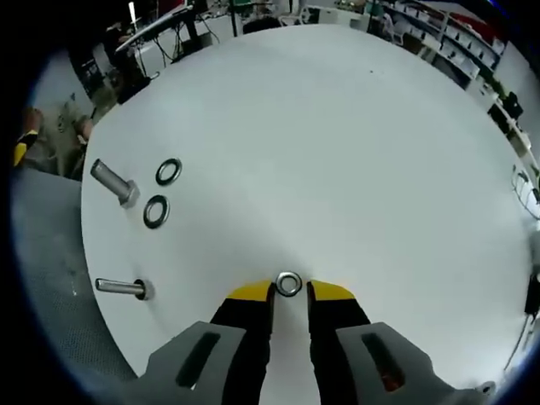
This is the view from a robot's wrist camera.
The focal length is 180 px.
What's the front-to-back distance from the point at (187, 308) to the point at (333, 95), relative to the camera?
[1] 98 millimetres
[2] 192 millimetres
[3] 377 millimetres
1
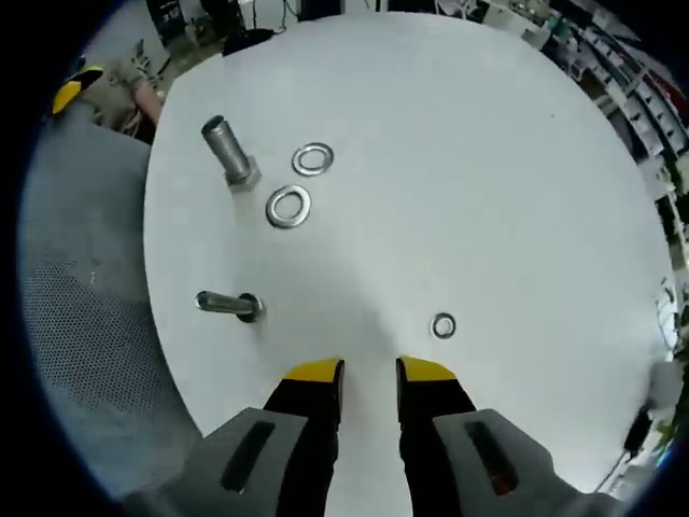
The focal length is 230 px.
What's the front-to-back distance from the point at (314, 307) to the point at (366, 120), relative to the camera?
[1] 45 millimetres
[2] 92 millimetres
1
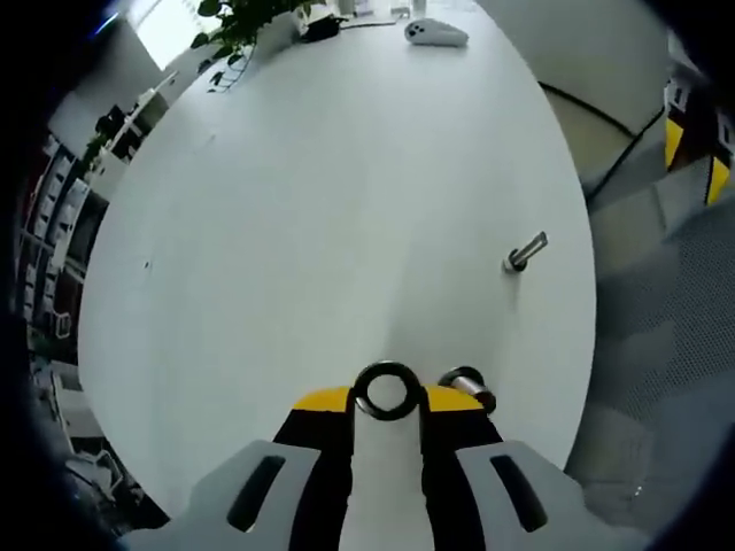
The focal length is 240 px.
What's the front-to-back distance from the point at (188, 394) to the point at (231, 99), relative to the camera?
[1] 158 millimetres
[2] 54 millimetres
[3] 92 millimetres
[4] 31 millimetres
1
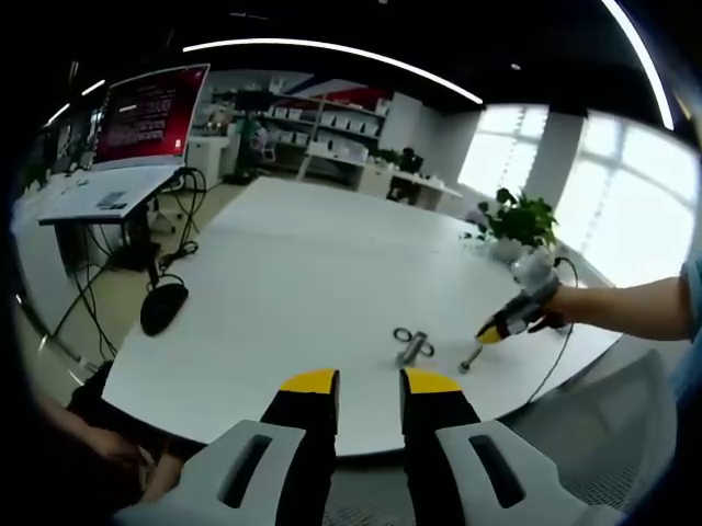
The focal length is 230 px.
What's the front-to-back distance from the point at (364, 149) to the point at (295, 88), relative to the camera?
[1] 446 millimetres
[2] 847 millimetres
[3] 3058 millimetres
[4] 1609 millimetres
2
